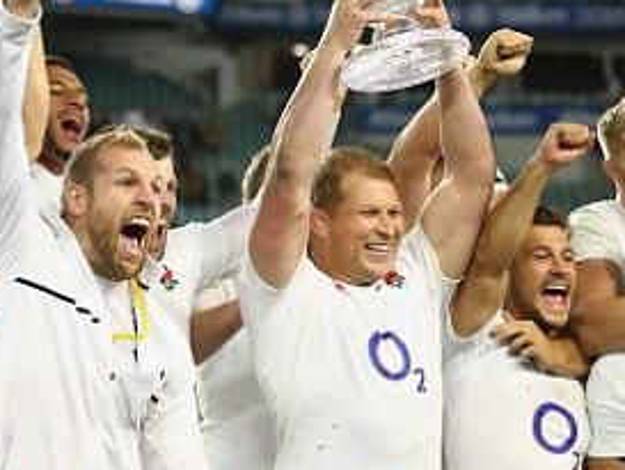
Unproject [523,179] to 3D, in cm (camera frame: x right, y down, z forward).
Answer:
(60, -16, 1214)

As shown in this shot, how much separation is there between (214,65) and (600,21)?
629cm

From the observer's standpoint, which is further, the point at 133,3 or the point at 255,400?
the point at 133,3

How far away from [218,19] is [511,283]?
5014 cm

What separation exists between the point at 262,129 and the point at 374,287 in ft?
163

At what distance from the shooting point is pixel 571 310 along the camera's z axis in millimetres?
12988

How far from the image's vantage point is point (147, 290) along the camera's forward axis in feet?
39.1

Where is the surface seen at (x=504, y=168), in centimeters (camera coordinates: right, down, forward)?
(274, -95, 6088)

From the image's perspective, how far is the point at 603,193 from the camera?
195 feet

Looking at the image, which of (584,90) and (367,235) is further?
(584,90)

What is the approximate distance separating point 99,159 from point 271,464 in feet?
6.22

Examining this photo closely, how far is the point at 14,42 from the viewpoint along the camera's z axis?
1038cm

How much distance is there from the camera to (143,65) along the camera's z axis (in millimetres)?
64951

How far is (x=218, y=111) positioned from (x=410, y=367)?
5064cm

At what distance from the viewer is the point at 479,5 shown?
6150cm

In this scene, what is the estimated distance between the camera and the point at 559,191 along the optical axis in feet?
195

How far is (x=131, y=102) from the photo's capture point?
2441 inches

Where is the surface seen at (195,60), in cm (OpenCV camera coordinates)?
(-178, -266, 6538)

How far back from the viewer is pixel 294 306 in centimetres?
1195

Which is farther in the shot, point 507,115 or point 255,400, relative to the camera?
point 507,115

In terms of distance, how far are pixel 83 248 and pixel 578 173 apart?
50.4 meters
